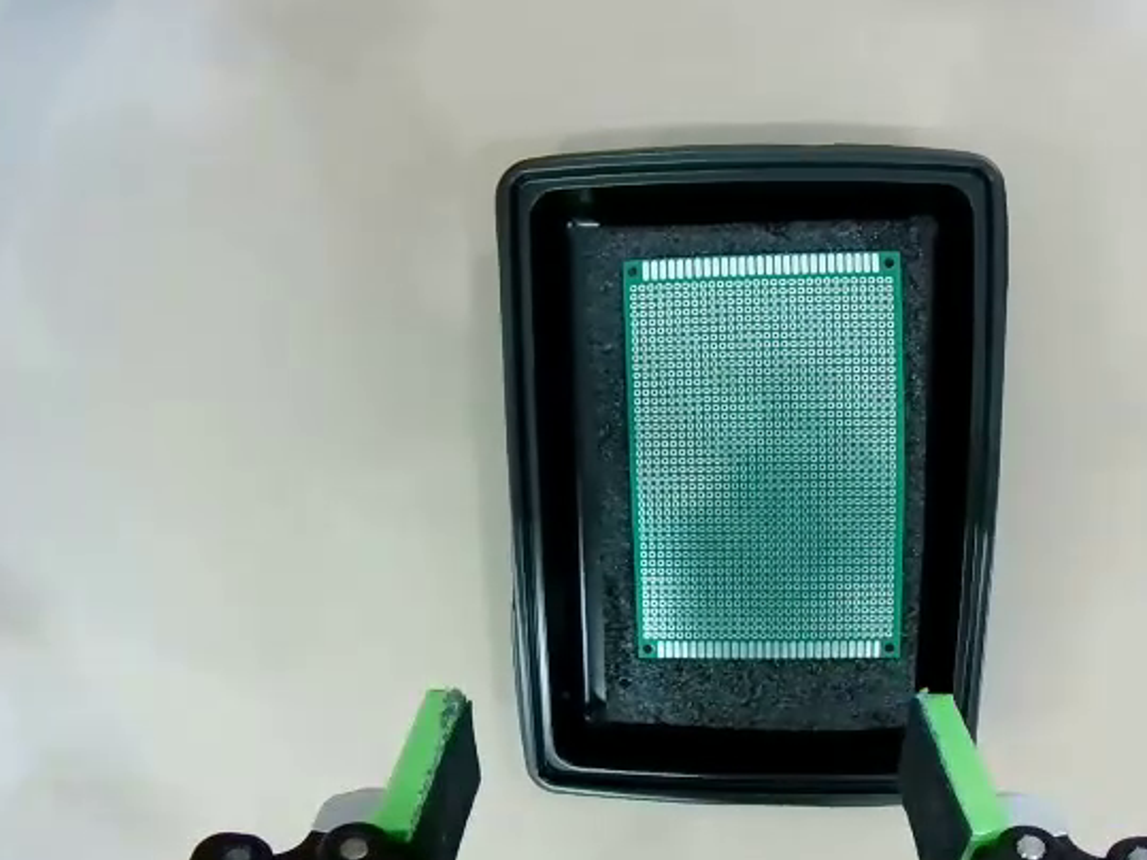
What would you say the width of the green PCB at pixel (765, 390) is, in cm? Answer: 7.8
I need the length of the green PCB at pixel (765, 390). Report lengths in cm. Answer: 11.9
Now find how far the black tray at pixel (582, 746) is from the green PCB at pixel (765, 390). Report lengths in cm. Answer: 12.5
